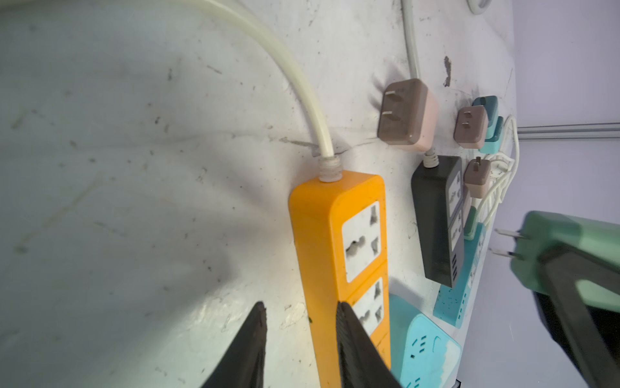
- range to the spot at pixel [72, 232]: 2.7 inches
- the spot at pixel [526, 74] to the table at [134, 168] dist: 31.5 inches
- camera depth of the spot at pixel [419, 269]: 10.8 inches
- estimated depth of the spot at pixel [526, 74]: 21.0 inches
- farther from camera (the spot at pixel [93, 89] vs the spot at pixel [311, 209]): The spot at pixel [311, 209]
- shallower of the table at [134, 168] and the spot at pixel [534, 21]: The table at [134, 168]
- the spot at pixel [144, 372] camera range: 3.4 inches
